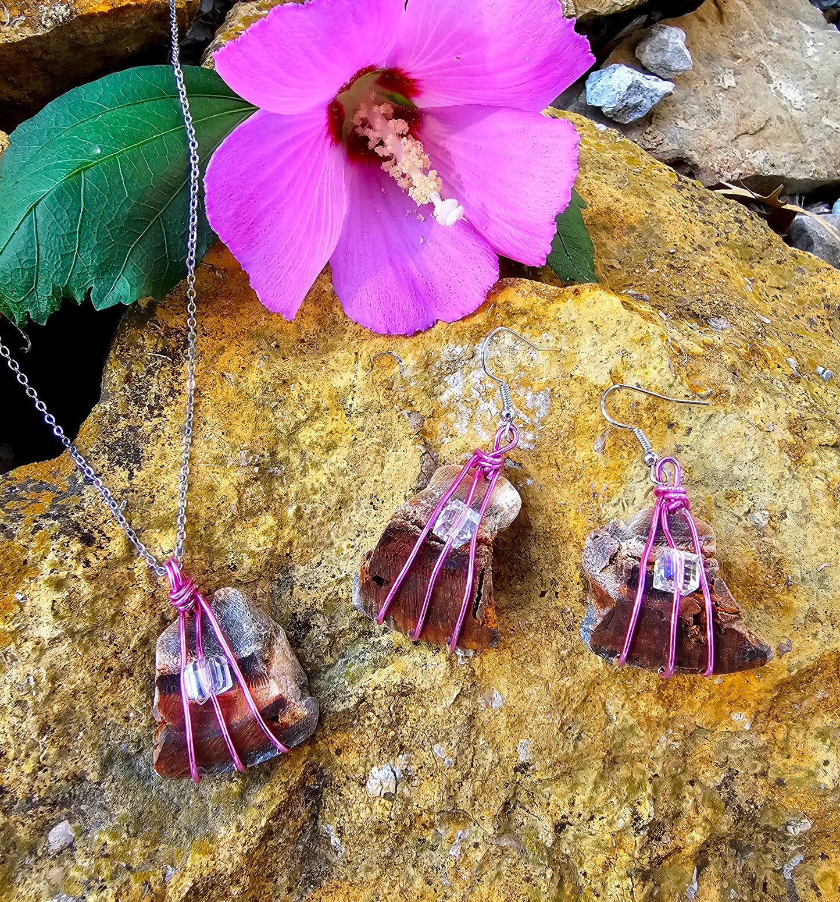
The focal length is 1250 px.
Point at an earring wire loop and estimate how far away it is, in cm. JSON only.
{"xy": [637, 429], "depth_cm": 24.3}
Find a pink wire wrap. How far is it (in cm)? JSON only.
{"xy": [491, 477], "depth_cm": 24.1}
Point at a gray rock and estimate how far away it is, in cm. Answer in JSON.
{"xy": [625, 92], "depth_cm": 33.3}
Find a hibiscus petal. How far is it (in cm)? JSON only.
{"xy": [278, 202], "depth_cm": 22.6}
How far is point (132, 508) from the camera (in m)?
0.243
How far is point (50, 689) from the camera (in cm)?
22.6
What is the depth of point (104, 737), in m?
0.228
